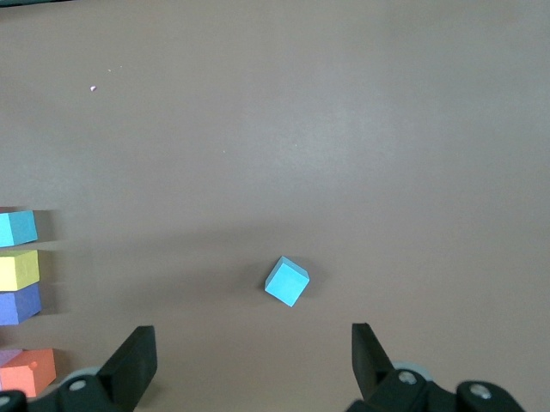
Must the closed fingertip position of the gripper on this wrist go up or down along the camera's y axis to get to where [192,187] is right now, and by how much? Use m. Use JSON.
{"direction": "up", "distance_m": 0.098}

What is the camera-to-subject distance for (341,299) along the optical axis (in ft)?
2.17

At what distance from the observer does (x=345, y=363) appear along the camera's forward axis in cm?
67.4

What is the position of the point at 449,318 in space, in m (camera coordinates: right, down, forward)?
(0.349, 0.225, 0.670)

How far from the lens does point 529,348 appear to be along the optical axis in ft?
2.22

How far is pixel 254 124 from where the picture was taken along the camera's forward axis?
0.63 meters

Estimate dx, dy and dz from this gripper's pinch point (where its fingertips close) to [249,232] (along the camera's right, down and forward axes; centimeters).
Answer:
(-4.3, -1.1, 48.4)

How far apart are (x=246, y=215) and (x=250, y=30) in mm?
347

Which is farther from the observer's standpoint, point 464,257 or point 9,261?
point 464,257

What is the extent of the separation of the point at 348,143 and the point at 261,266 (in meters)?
0.29

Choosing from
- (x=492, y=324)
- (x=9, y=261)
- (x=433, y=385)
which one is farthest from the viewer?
(x=492, y=324)

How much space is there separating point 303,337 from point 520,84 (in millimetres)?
648

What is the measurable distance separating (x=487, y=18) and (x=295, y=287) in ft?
2.04

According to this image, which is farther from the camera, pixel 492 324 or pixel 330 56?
pixel 492 324

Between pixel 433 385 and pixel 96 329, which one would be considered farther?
pixel 96 329

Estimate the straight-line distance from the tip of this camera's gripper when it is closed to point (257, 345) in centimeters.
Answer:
55.1

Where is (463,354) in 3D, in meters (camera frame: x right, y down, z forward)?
(0.383, 0.304, 0.677)

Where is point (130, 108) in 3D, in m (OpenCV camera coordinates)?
(-0.277, -0.187, 0.625)

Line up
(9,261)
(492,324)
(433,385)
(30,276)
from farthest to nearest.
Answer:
(492,324), (30,276), (9,261), (433,385)

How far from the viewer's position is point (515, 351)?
0.68m

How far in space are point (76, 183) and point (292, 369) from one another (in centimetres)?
56.4

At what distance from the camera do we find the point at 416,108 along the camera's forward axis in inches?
24.92

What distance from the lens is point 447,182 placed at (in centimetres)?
64.6

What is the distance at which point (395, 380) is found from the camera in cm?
10.4

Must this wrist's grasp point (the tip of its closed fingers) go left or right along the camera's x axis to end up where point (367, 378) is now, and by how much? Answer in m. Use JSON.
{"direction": "right", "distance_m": 0.045}

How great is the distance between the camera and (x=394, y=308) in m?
0.67

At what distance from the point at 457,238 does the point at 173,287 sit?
0.57m
